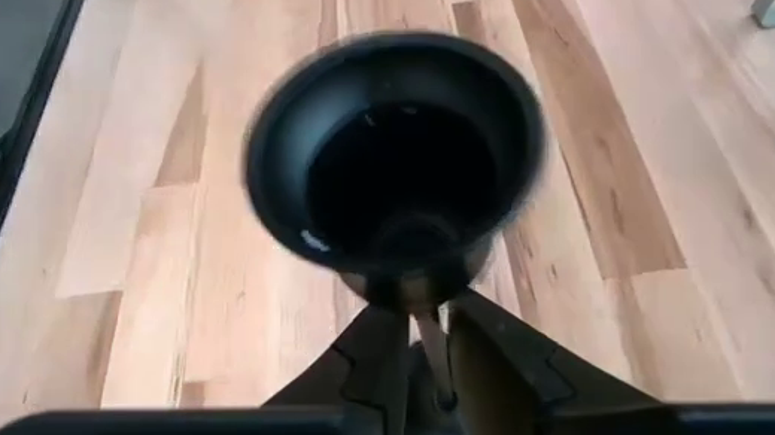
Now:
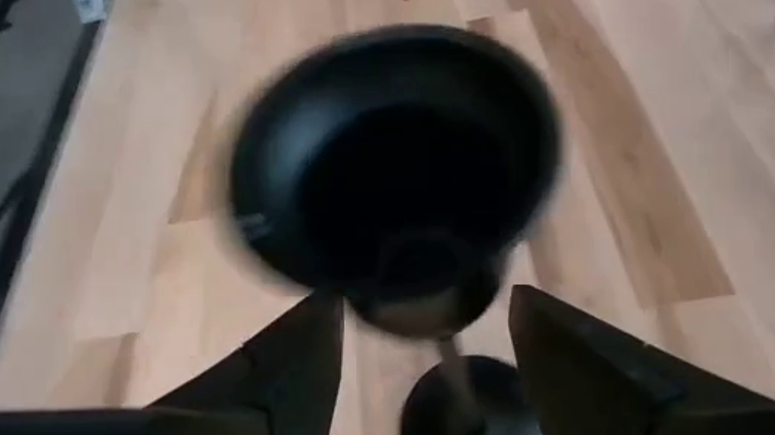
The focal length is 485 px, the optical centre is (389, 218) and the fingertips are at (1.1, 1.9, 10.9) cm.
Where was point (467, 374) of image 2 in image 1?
[443, 345]
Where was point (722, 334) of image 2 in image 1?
[673, 303]
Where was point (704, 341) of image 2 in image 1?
[656, 310]
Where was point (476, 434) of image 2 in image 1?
[448, 407]
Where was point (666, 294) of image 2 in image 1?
[626, 265]
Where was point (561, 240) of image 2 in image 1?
[534, 215]
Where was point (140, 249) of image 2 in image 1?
[124, 213]
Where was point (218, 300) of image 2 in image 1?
[202, 260]
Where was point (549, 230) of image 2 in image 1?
[524, 208]
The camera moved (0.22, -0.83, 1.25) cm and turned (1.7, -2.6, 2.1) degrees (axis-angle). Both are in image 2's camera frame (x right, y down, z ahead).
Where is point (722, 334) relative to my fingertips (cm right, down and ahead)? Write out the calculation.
Match in image 1: (673, 303)
Lens distortion: small
Without the rotation = (673, 303) rotated by (-1.7, 2.6, -2.1) degrees = (708, 309)
Disparity in y = 309 - 334 = -25 px
Pixels from centre = 309 - 218 = 91 px
Depth = (focal length * move down - pixels from centre * move ahead) / disparity = (485 * (-0.83) - 91 * 1.25) / (-25) = (-402.55 - 113.75) / (-25) = -516.3 / (-25) = 20.7 cm
Right of the camera ≈ 14.4 cm
Down from the camera ≈ 5.0 cm
Offset = (right, down, depth) - fingertips = (14.4, 5.0, 20.7) - (1.1, 1.9, 10.9) = (13.3, 3.1, 9.8) cm
If I closed now, would that point be between the fingertips? no
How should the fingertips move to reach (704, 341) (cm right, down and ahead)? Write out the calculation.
Match in image 1: (656, 310)
Lens distortion: small
Without the rotation = (656, 310) rotated by (-1.7, 2.6, -2.1) degrees = (691, 317)
Disparity in y = 317 - 341 = -24 px
Pixels from centre = 317 - 218 = 99 px
Depth = (focal length * move down - pixels from centre * move ahead) / disparity = (485 * (-0.83) - 99 * 1.25) / (-24) = (-402.55 - 123.75) / (-24) = -526.3 / (-24) = 21.9 cm
Right of the camera ≈ 14.4 cm
Down from the camera ≈ 5.7 cm
Offset = (right, down, depth) - fingertips = (14.4, 5.7, 21.9) - (1.1, 1.9, 10.9) = (13.3, 3.8, 11.0) cm
If I closed now, would that point be between the fingertips? no
